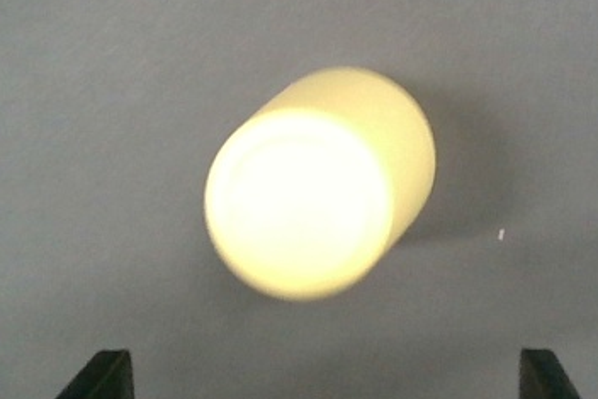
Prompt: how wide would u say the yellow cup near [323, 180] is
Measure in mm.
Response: 55 millimeters, roughly.

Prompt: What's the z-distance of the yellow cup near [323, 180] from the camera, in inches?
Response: The depth is 7.3 inches.

